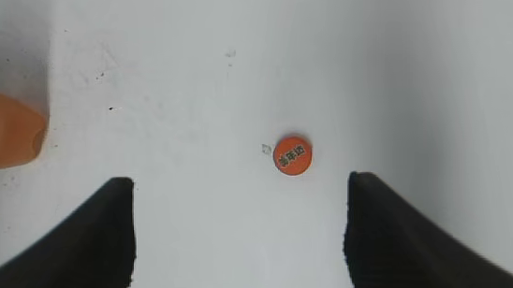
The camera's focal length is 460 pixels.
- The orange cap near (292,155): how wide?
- 2.8 centimetres
